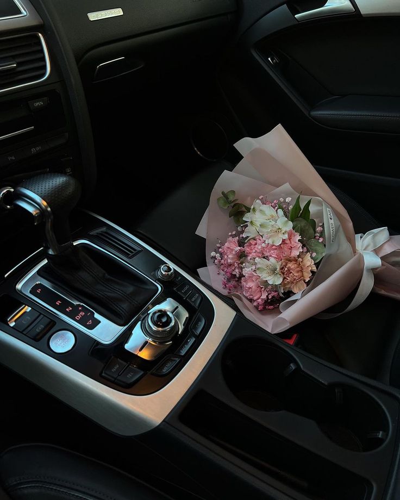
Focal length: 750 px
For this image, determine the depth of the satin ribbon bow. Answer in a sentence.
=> The picture puts the satin ribbon bow at a depth of 946 mm.
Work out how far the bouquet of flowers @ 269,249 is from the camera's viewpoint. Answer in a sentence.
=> The bouquet of flowers @ 269,249 lies at roughly 936 mm from the camera.
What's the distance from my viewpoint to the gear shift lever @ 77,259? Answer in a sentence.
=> Relative to the camera, the gear shift lever @ 77,259 sits at a depth of 877 mm.
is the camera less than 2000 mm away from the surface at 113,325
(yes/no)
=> Yes
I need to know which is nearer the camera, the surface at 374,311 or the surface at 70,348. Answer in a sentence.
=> For the surface at 374,311 versus the surface at 70,348, closer to the camera is the surface at 70,348.
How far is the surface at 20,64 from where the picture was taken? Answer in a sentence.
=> From the viewpoint of this photo, the surface at 20,64 is 859 mm away.
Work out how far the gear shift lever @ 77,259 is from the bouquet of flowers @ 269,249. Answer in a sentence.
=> Between the gear shift lever @ 77,259 and the bouquet of flowers @ 269,249, the distance is 237 mm.
